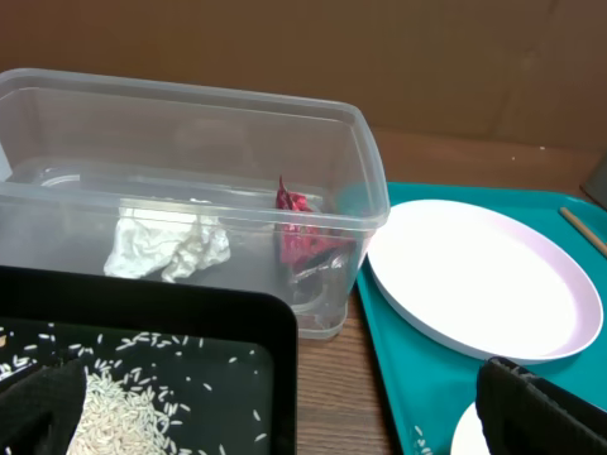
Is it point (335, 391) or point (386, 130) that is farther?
point (386, 130)

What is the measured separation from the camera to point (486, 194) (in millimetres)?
466

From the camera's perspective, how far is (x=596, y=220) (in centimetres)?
46.0

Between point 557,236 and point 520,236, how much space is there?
0.216ft

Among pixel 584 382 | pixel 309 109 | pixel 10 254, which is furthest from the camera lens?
pixel 309 109

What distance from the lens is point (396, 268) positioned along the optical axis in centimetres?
35.1

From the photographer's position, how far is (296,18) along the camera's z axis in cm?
52.6

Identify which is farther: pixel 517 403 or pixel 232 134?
pixel 232 134

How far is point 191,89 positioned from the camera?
36.6 centimetres

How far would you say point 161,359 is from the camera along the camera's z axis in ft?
0.852

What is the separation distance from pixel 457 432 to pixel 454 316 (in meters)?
0.107

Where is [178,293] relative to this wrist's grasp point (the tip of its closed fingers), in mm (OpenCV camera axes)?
(-73, 8, 162)

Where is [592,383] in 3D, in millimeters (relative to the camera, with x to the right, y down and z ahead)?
(203, 110, 295)

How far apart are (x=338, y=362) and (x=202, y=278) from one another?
0.356 ft

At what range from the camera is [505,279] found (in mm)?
364

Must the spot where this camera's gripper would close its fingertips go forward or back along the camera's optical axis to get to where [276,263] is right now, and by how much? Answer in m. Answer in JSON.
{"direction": "forward", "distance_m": 0.157}

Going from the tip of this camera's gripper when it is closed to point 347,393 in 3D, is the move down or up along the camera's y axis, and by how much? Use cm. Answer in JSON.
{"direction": "down", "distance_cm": 7.3}

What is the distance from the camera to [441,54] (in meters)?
0.553

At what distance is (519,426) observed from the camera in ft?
0.270

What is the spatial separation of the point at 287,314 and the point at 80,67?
534 mm

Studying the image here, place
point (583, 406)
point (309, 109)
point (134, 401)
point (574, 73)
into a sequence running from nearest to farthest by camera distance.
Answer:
point (583, 406), point (134, 401), point (309, 109), point (574, 73)

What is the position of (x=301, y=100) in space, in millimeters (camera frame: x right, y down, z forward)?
(-2, -115, 371)

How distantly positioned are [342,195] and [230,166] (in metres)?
0.117

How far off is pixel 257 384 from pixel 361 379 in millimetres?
70

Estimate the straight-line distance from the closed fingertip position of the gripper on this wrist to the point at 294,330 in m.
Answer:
0.154

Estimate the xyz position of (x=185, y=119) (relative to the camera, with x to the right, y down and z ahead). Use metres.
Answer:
(-0.110, -0.100, 0.377)

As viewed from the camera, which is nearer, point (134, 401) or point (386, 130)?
point (134, 401)
